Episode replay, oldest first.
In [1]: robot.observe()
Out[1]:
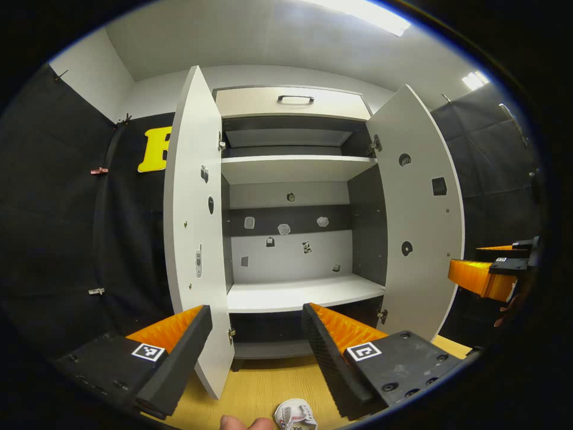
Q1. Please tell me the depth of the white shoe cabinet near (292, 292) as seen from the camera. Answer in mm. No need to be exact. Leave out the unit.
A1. 563

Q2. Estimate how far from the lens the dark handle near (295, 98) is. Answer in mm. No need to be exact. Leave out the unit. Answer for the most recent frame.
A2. 506

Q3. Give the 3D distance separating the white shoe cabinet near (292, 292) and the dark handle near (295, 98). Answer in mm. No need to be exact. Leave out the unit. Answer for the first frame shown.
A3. 701

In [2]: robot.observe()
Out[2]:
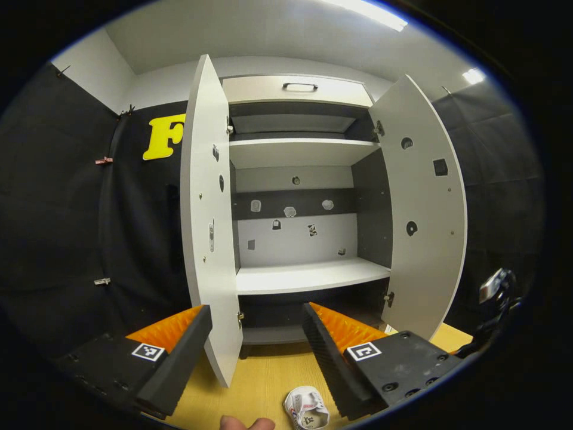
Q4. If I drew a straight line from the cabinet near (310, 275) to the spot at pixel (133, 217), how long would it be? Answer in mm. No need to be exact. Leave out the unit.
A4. 868

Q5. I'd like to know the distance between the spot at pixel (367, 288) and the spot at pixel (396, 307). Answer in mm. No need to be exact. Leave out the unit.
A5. 195

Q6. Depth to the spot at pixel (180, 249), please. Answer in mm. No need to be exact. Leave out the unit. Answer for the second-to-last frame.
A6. 210

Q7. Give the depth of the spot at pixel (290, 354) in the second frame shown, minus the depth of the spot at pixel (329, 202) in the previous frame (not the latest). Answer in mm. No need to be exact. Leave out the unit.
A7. -285

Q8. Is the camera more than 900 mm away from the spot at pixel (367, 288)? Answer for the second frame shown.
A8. No.

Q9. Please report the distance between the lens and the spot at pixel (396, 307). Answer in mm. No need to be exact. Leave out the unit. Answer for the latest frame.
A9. 438

